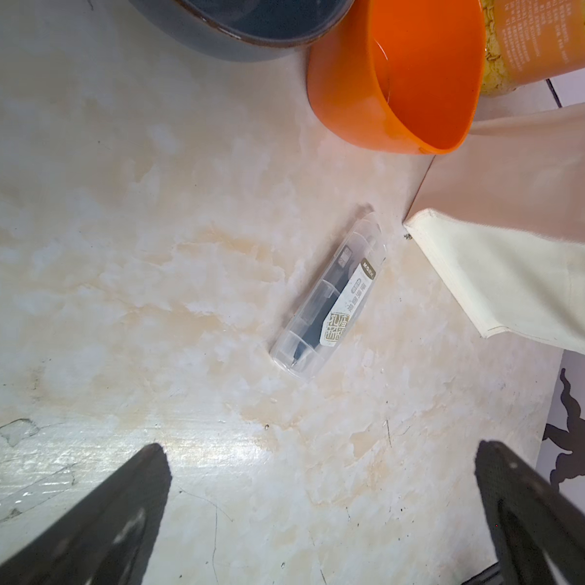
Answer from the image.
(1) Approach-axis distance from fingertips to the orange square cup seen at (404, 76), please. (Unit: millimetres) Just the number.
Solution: 243
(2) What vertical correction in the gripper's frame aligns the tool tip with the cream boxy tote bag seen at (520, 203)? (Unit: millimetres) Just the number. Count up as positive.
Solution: 26
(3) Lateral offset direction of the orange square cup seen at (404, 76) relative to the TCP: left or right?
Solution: right
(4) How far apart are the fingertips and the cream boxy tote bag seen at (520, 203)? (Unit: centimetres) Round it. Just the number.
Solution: 24
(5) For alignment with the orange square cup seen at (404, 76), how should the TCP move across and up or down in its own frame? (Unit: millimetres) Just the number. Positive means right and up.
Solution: 69, 107
